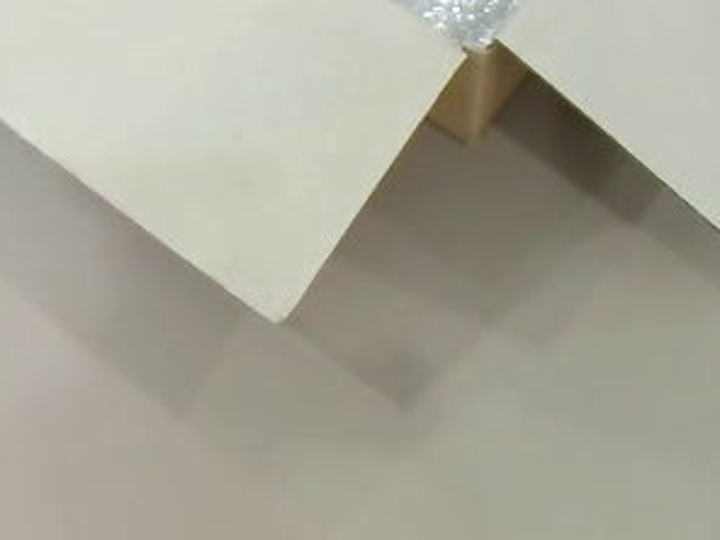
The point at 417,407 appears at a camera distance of 39.6 cm.
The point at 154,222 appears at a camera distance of 34.9 cm.
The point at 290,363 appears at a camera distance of 40.6 cm.
